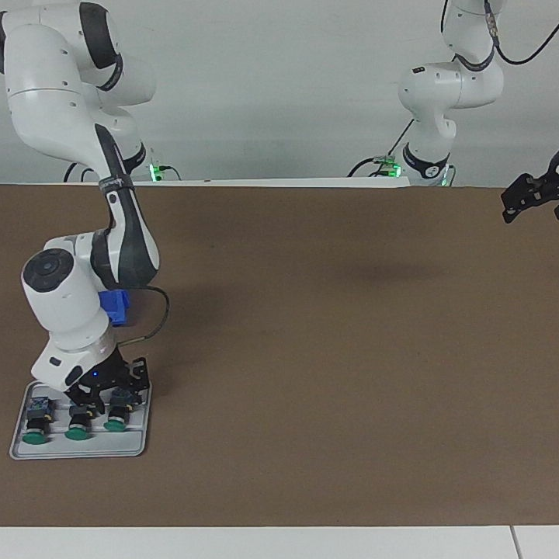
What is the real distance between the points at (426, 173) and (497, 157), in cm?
90.1
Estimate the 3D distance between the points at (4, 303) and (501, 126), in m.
1.812
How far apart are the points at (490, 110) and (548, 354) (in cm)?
120.2
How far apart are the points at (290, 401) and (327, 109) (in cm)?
123.6
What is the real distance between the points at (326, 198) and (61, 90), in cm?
69.3
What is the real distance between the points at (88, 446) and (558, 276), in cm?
105.7
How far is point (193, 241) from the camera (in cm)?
113.7
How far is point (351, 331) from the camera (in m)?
1.002
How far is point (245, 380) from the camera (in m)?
0.933
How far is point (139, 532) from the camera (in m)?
0.774
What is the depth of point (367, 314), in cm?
102.7
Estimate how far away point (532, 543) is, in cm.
77.5
